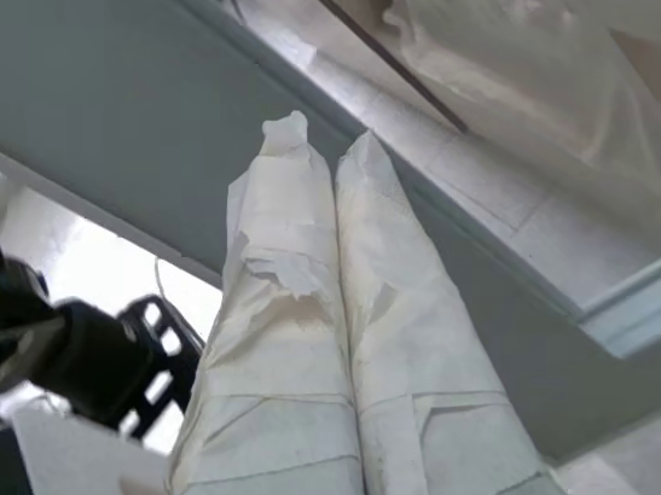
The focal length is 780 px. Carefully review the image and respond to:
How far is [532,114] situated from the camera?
121.3 centimetres

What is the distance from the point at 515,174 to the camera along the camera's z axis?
172.6 centimetres

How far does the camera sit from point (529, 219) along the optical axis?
1.657 m

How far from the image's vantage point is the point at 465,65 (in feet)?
4.386
